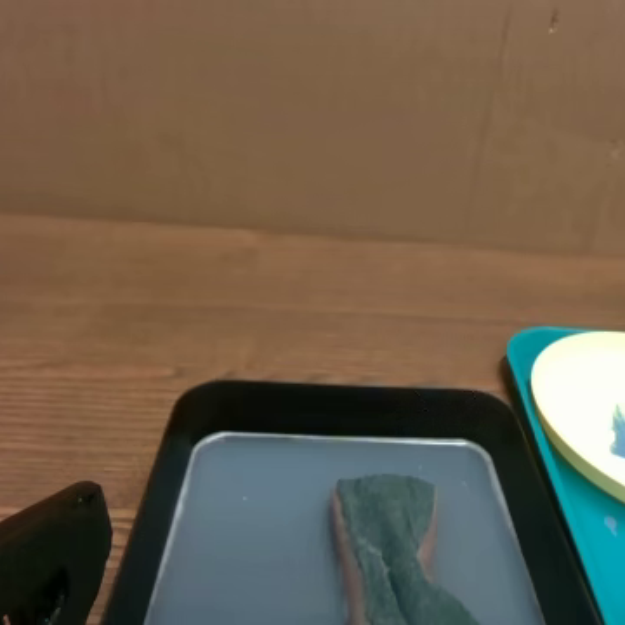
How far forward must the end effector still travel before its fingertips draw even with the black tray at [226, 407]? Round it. 0.19 meters
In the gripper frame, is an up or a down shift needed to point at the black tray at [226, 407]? Down
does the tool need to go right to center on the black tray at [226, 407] No
